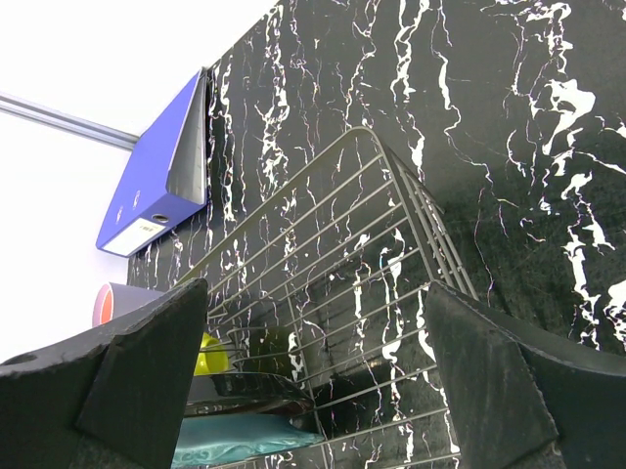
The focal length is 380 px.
Taking depth into account, what's the distance between the surface at [165, 134] and the surface at [554, 270] in mm? 662
Taking depth into account, what's the distance between the surface at [23, 173] and the surface at [380, 233] in mm? 768
Taking depth into account, what's the distance between the surface at [69, 350] and the surface at [300, 191] in mm? 401
More than 500 mm between the camera and the surface at [554, 270]? (yes/no) no
